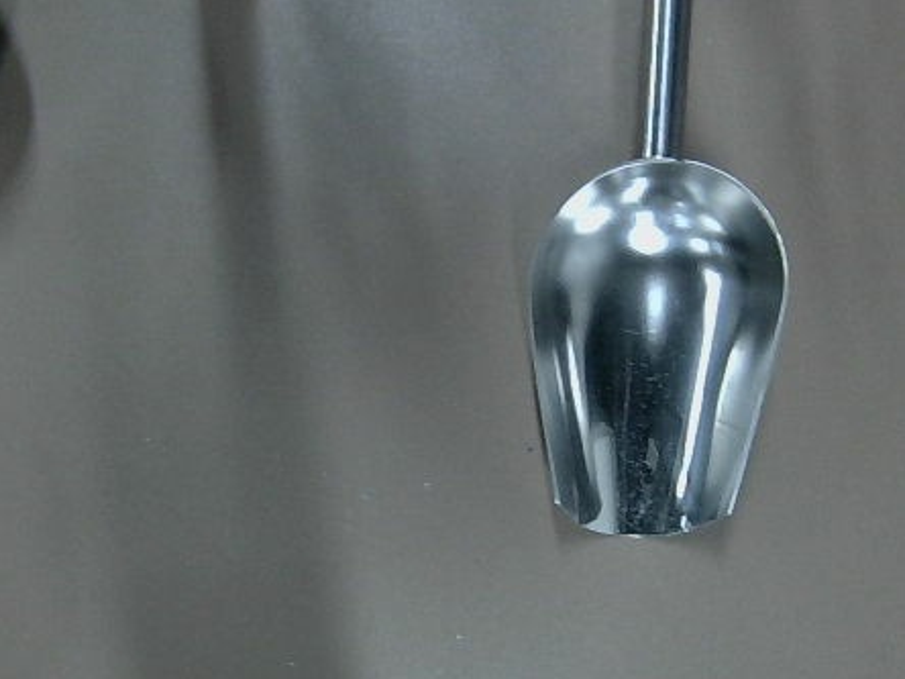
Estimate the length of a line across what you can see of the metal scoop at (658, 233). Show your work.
True size ~ 8.4 cm
Endpoints: (547, 233), (777, 233)
Size in pixels = 777 - 547 = 230 px
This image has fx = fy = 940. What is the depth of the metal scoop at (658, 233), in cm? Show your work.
Distance = focal length * true size / size in pixels = 940 * 8.4 / 230 = 34.3 cm
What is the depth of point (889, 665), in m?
0.380
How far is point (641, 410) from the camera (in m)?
0.366
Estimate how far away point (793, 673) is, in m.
0.381
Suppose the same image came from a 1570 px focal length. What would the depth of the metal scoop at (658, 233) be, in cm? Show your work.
Distance = focal length * true size / size in pixels = 1570 * 8.4 / 230 = 57.3 cm
